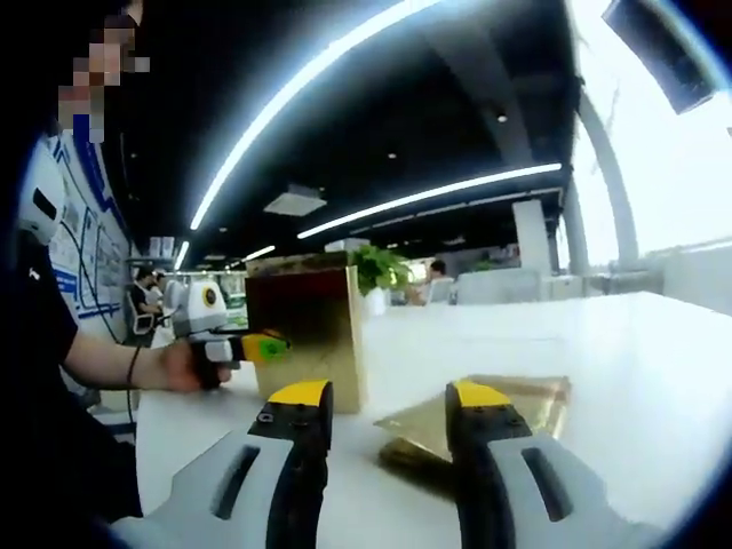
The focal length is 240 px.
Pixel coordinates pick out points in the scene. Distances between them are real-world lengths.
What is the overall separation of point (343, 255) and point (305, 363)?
4.63 inches

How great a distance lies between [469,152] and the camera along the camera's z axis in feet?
10.608

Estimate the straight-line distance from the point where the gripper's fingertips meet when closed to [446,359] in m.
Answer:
0.286

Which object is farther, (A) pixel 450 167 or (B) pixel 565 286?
(A) pixel 450 167

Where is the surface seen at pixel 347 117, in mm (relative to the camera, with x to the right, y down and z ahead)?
(-460, -1874, 2440)

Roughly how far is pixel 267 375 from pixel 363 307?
31.63 inches

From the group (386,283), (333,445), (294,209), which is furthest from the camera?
(294,209)

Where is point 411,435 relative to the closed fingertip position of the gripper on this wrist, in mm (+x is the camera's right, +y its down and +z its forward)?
(7, 58, 15)

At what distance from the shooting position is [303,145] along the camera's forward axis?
2.860m

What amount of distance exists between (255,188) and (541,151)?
4.903 m

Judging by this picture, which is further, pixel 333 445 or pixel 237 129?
pixel 237 129

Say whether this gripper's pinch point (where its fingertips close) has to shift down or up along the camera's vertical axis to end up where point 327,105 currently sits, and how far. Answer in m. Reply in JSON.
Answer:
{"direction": "up", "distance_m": 1.950}

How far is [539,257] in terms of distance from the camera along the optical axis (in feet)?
14.921

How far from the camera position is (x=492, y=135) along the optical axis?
275.0 cm

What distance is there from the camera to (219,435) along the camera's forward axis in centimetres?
14.8

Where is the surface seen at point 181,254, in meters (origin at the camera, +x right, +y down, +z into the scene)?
(-5.242, -0.506, 4.575)

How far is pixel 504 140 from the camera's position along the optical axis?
110.97 inches

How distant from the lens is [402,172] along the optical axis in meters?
3.802

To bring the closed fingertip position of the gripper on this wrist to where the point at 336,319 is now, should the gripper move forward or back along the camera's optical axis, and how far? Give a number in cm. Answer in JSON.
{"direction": "forward", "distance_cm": 9.9}

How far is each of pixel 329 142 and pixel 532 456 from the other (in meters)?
3.471

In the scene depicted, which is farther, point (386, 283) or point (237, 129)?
point (237, 129)

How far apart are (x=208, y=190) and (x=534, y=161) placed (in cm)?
545.3

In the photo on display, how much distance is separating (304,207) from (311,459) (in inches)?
187.75

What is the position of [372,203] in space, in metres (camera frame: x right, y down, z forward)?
(-0.276, -1.473, 4.882)

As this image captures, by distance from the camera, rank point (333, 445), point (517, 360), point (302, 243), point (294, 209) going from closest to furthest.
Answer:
point (333, 445) < point (517, 360) < point (294, 209) < point (302, 243)

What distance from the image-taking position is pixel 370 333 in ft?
2.189

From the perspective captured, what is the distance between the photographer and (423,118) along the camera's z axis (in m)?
2.536
